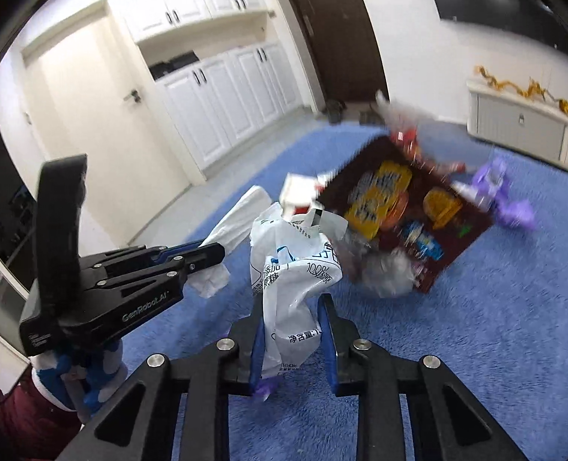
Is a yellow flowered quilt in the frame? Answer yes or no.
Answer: No.
